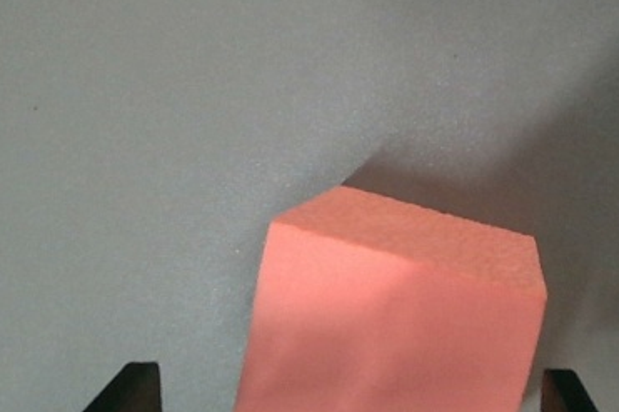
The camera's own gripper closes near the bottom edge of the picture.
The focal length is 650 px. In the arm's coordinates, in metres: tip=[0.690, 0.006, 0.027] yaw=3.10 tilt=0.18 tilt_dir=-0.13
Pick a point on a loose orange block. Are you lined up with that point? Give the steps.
Loose orange block: at (387, 376)
Going straight down, the gripper lands at: (351, 401)
Gap right in the picture ≈ 0.014 m
Gap up in the picture ≈ 0.019 m
Picture right, in the arm's axes = (cos(yaw), sin(yaw)) = (cos(3.10), sin(3.10)) = (-0.999, 0.042)
Picture up, in the arm's axes = (-sin(yaw), cos(yaw)) = (-0.042, -0.999)
Move = gap right · picture right + gap up · picture up = 0.014 · (-0.999, 0.042) + 0.019 · (-0.042, -0.999) = (-0.015, -0.018) m
Target = tip + move = (0.690, 0.006) + (-0.015, -0.018) = (0.675, -0.012) m
Length of the move = √((-0.015)² + (-0.018)²) = 0.023 m
Lined up (within 0.02 m)? 0.023 ≥ 0.02, so no
